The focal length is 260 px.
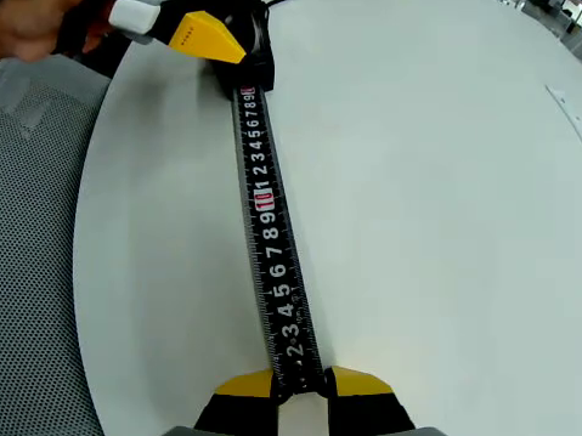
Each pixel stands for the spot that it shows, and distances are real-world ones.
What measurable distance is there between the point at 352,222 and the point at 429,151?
81 mm

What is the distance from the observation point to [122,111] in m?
0.212

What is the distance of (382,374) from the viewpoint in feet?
0.372

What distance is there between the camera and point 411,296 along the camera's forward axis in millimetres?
127

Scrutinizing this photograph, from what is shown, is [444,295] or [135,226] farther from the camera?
[135,226]

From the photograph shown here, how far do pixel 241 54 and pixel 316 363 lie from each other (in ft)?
0.597

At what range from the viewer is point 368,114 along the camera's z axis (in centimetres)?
17.3

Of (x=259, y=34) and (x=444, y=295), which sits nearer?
(x=444, y=295)

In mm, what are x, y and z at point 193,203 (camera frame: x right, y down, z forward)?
(-64, -11, 160)

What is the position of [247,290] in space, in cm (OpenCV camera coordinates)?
(-2.5, 4.0, 13.7)

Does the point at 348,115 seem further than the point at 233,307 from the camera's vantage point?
Yes

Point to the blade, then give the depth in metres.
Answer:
(270, 241), 0.128 metres

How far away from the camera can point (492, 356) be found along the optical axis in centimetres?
10.6

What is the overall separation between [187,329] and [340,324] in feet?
0.291

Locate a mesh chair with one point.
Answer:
(17, 313)

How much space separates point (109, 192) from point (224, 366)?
0.536 ft

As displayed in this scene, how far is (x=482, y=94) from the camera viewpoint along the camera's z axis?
17.9 cm

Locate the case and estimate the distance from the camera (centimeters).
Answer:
(242, 34), 14.8 centimeters

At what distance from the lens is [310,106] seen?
0.180m

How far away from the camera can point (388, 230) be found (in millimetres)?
141
